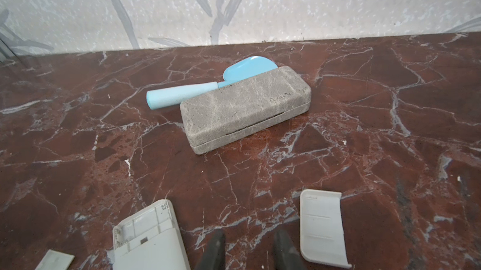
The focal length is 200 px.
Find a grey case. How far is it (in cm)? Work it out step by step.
Position in the image: (228, 113)
Endpoints: (185, 130), (306, 83)
Size in the image = √((306 - 185)² + (130 - 83)²) = 130 px
Actual size ≈ 15.8 cm
Distance = focal length · actual size / size in the image = 200 · 15.8 / 130 = 24.3 cm
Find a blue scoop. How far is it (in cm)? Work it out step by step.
Position in the image: (255, 65)
Endpoints: (147, 102), (271, 61)
Size in the image = √((271 - 147)² + (102 - 61)²) = 131 px
Actual size ≈ 19.9 cm
Distance = focal length · actual size / size in the image = 200 · 19.9 / 131 = 30.4 cm
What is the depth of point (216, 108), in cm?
25.0
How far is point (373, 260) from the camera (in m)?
0.162
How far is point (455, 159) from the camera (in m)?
0.209
